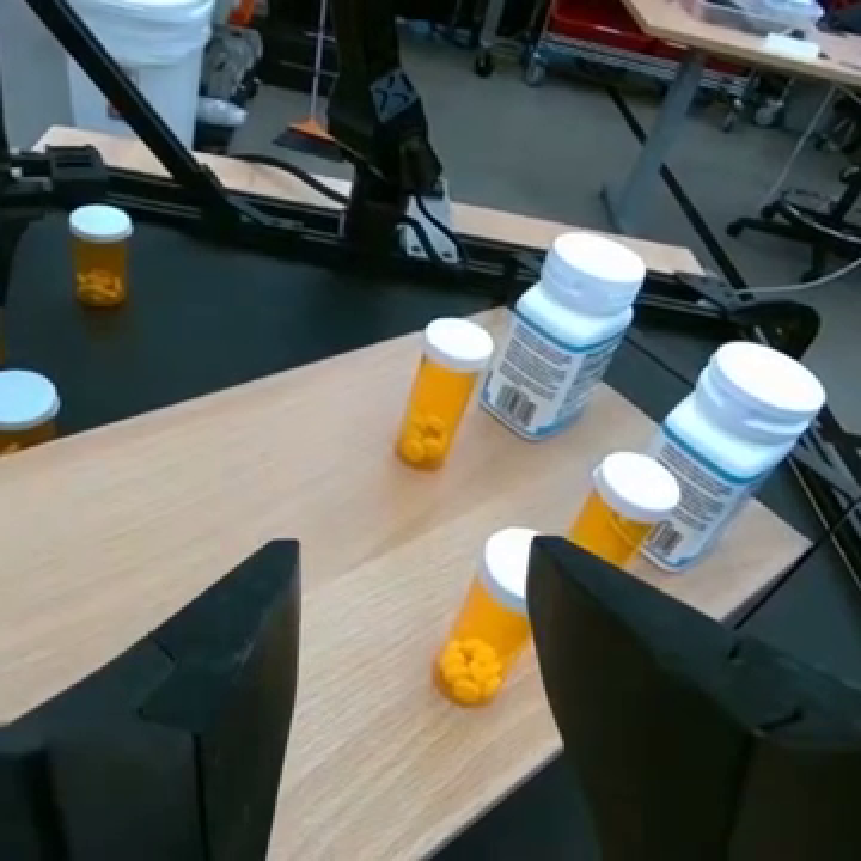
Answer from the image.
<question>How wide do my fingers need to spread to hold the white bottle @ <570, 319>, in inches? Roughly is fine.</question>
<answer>Somewhere near 2in.</answer>
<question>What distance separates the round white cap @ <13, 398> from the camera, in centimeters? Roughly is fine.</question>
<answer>About 43cm from the camera.</answer>
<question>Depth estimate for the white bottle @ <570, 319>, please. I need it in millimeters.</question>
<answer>316mm.</answer>
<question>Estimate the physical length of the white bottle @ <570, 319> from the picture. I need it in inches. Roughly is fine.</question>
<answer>4in or so.</answer>
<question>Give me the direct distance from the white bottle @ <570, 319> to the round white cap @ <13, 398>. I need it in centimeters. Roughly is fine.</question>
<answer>Around 30cm.</answer>
